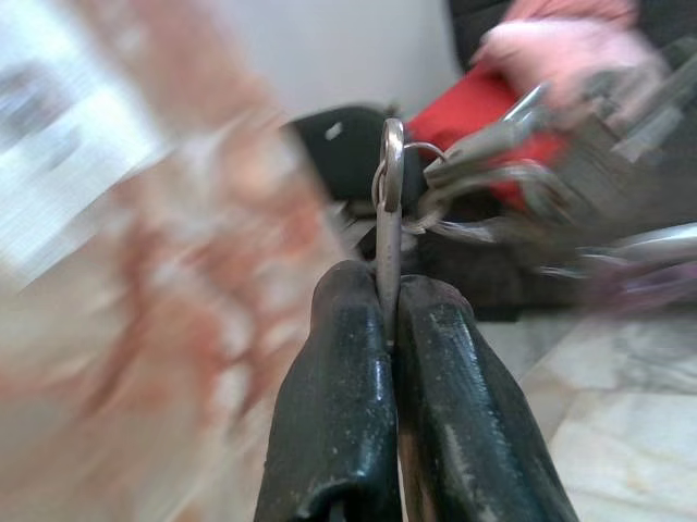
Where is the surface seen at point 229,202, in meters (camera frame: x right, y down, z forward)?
(-0.079, -0.036, 0.292)

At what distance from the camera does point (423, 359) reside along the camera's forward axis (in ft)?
0.209

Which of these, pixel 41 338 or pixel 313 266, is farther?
pixel 313 266

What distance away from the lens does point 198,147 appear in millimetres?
277

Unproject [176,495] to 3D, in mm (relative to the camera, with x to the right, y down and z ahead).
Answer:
(-91, 126, 232)

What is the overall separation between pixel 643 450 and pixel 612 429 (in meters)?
0.061

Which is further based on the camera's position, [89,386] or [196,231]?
[196,231]

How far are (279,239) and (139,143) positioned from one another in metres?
0.118

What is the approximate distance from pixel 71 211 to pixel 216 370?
117 mm

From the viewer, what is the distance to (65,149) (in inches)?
8.25

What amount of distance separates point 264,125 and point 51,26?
0.143 m

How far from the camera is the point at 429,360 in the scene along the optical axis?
2.46 inches

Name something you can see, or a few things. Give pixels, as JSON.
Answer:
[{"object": "keys", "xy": [471, 151]}, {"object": "metal ring", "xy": [390, 163]}]

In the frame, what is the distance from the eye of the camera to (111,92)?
23.3cm

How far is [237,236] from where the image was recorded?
0.294m

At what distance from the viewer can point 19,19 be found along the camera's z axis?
0.663 feet

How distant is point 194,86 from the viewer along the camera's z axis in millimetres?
280
